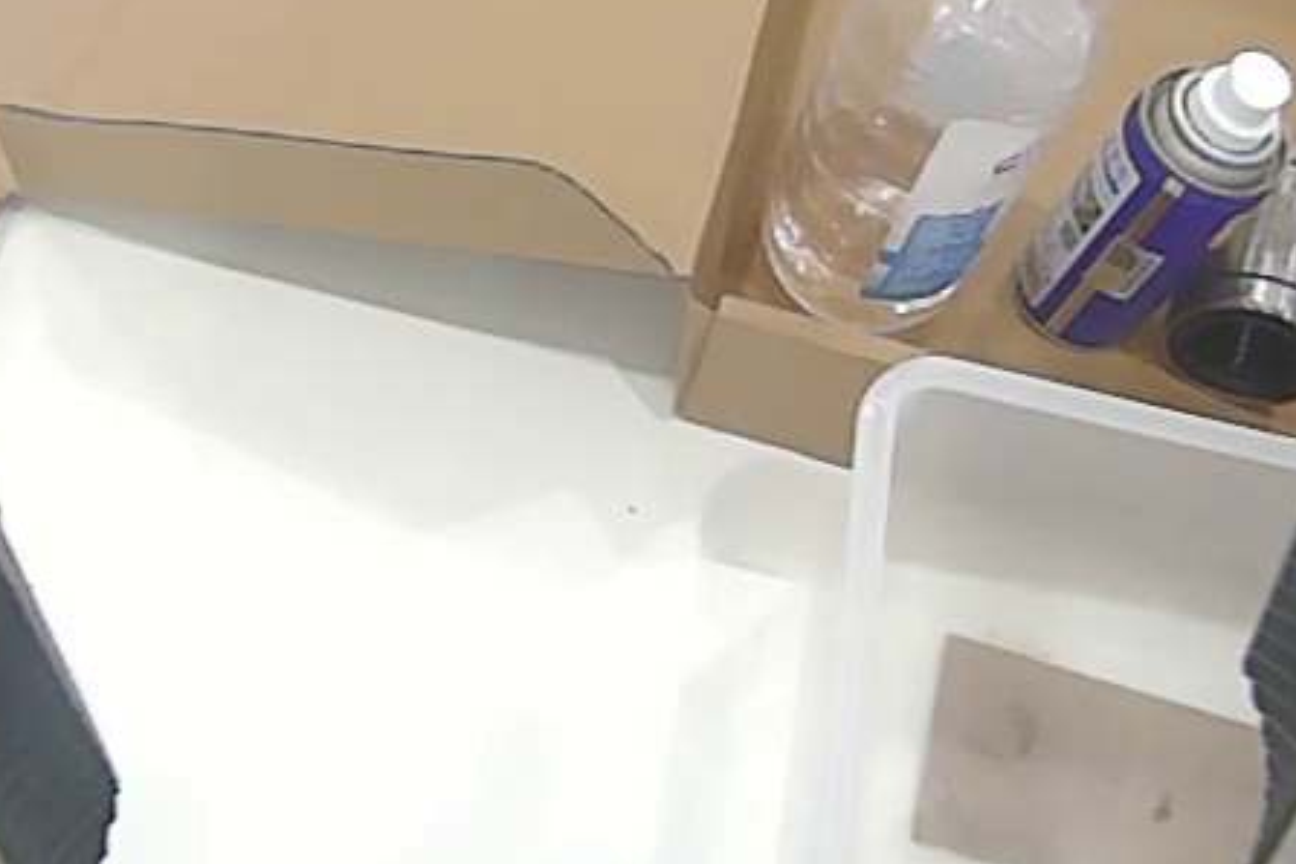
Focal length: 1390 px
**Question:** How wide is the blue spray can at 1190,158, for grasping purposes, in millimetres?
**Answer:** 39

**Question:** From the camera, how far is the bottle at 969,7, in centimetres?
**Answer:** 31.8

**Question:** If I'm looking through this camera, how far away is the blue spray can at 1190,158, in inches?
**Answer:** 14.4

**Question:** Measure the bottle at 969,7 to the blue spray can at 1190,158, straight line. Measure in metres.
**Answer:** 0.088

